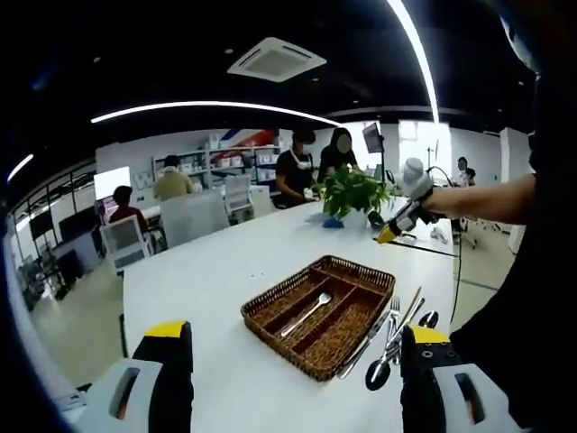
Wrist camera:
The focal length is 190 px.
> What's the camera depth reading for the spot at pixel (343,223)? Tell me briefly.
3.3 feet or so.
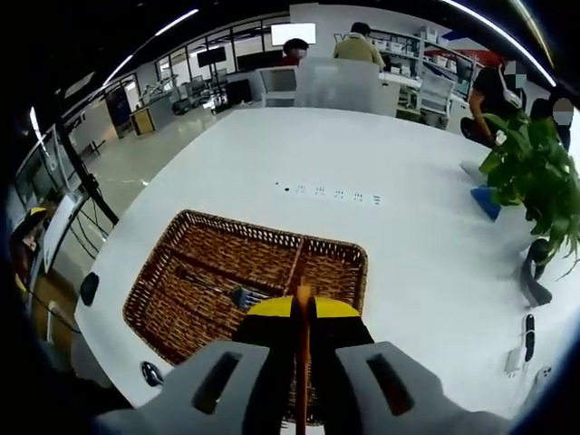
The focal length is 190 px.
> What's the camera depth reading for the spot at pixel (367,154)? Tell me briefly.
1.7 feet or so.
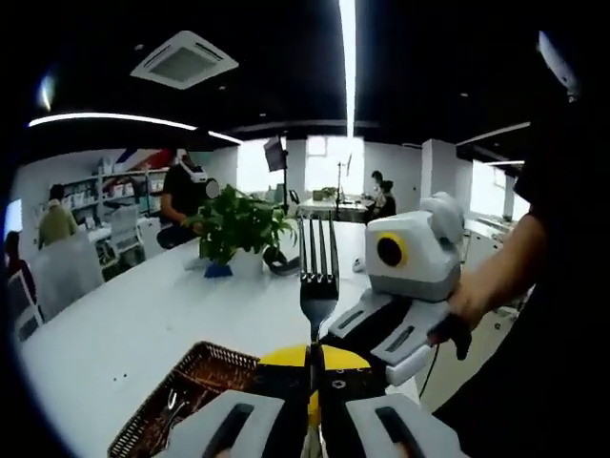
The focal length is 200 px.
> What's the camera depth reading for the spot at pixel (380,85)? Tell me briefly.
7.5 feet or so.
